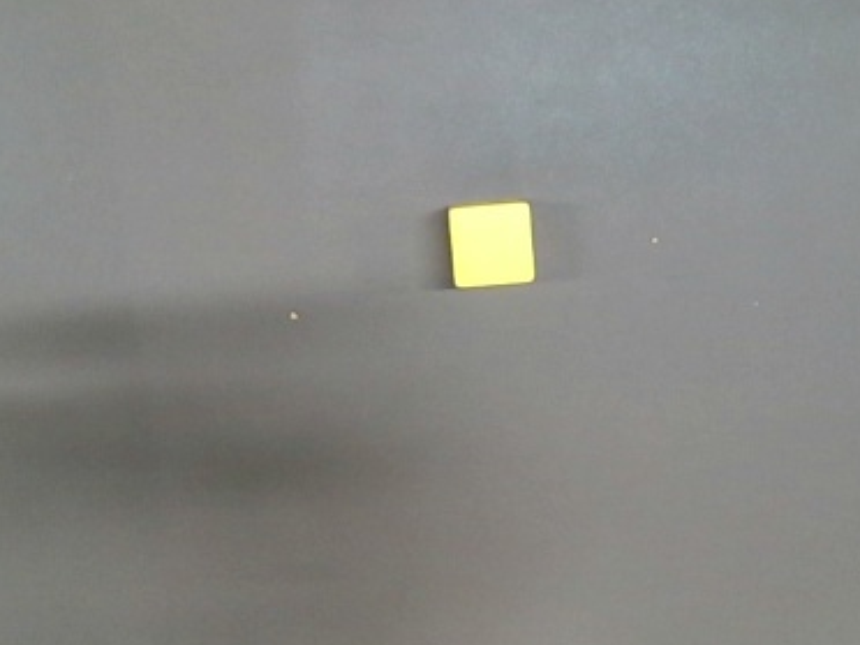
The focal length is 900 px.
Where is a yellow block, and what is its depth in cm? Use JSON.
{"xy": [488, 232], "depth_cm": 55.4}
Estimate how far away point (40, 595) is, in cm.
65.3
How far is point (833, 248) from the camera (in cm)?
58.8
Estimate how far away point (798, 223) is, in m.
0.585
